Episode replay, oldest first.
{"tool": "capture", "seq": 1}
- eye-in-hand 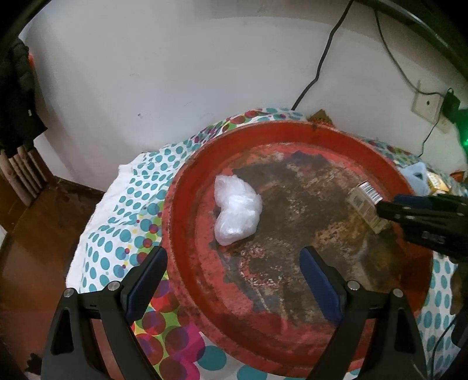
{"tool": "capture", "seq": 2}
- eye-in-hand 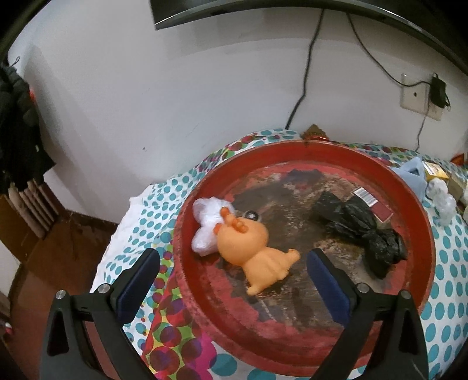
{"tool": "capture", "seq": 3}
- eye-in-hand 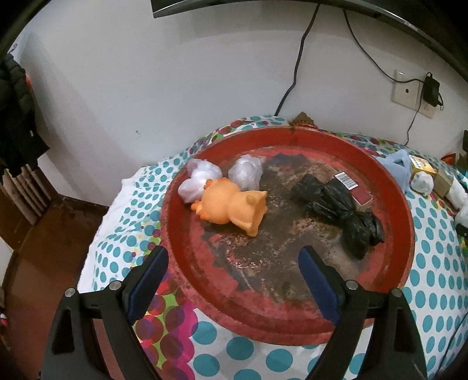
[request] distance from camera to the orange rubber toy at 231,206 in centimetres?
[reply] ~18.6 cm
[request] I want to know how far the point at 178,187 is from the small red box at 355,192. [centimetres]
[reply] ~23.1 cm
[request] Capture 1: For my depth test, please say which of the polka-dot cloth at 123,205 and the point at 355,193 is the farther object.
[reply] the polka-dot cloth at 123,205
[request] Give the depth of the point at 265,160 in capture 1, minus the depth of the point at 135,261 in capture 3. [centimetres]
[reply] -4.7 cm
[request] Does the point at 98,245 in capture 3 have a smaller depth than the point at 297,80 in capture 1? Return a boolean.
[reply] false
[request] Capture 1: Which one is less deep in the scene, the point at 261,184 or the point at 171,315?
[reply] the point at 171,315
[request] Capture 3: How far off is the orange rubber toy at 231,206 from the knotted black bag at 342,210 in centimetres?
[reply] ~13.0 cm
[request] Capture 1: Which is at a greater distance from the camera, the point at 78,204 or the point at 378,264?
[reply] the point at 78,204
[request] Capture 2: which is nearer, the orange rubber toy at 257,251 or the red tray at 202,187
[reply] the orange rubber toy
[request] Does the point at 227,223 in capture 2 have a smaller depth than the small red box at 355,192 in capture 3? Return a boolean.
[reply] true
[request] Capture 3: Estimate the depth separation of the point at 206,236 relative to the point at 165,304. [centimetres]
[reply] ~5.4 cm
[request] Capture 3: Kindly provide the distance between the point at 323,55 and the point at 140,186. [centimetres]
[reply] ~61.2 cm
